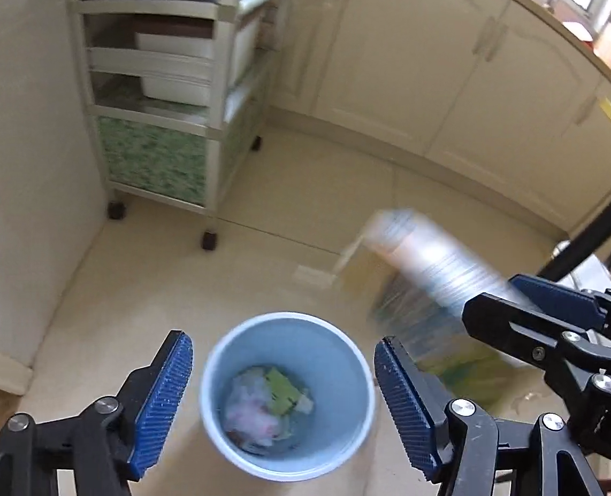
How much more depth does the point at (131, 83) have than the point at (536, 442)?
60.7 cm.
How much more depth does the point at (469, 215) have than the point at (308, 488)?
60.3 cm.
How much more depth does the point at (493, 169) have than the point at (67, 126)?
56.9 cm.
What's the straight distance from the point at (131, 83) over to the point at (493, 169)?
123.0 cm.
Compute the depth of the point at (201, 75) in camera coordinates.
56.3 cm.
Length of the straight line joining the point at (201, 75) and the point at (536, 442)?
67.4 cm.
Estimate the real-world distance between the point at (308, 488) and the point at (67, 126).
97.6 cm.
